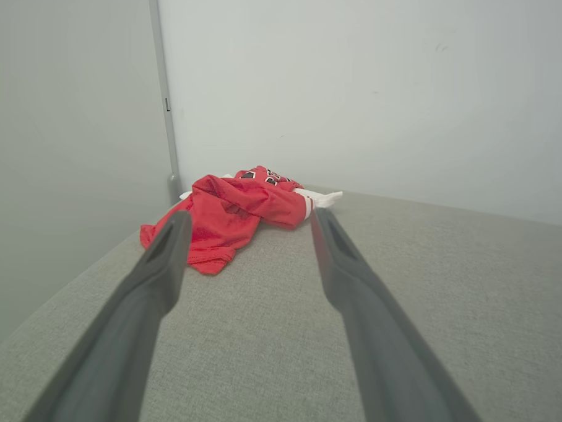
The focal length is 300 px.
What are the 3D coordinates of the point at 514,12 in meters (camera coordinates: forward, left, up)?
(0.521, -0.417, 0.354)

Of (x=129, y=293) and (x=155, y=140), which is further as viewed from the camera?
(x=155, y=140)

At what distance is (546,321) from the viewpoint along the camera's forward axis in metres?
0.29

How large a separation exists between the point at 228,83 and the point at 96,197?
1.375ft

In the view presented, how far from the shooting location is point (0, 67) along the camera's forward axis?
434 millimetres

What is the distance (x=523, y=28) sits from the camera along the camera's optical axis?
52.7 centimetres

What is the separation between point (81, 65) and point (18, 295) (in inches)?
18.12

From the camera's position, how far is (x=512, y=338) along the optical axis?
0.27 meters

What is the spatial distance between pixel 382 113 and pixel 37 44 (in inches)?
26.69

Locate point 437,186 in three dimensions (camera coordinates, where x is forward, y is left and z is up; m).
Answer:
(0.689, -0.350, 0.055)

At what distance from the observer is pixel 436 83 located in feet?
2.00

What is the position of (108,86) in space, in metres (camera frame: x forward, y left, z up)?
(0.631, 0.381, 0.275)

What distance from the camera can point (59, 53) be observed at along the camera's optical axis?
516mm

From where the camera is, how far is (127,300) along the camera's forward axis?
0.07 metres

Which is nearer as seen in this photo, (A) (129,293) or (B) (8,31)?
(A) (129,293)

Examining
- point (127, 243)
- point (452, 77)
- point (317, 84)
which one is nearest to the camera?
point (127, 243)

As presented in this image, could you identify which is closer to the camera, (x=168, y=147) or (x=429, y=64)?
(x=429, y=64)

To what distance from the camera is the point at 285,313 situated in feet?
0.96

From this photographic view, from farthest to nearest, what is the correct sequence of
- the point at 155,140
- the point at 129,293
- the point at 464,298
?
the point at 155,140 > the point at 464,298 > the point at 129,293

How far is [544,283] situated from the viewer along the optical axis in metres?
0.33

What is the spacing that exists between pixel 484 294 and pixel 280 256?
0.22 meters

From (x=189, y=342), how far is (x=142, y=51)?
2.335 feet

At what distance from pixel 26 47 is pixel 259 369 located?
24.30 inches
